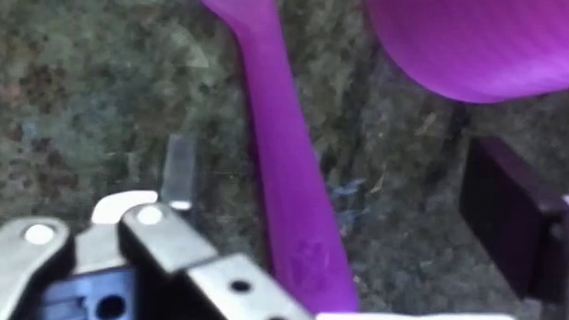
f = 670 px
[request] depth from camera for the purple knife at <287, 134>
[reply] 0.196 m
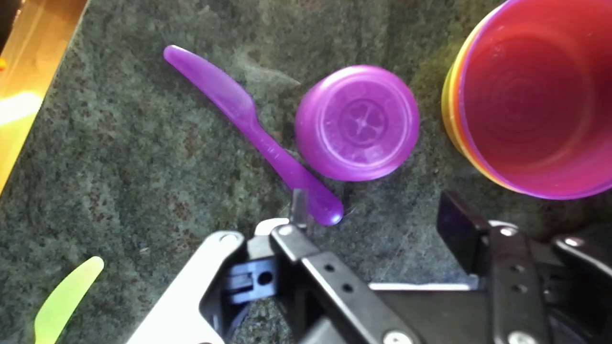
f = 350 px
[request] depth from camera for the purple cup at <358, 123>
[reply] 0.173 m
